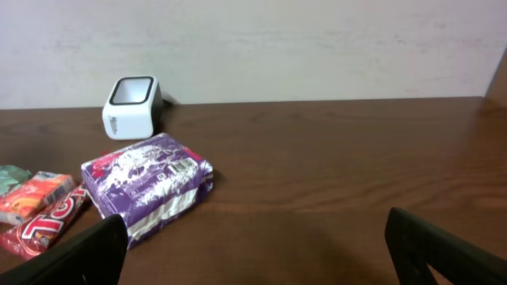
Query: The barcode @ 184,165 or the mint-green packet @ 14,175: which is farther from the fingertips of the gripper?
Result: The mint-green packet.
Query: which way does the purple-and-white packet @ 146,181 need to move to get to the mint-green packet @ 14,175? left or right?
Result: Left.
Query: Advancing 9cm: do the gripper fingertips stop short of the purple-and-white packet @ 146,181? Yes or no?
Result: Yes.
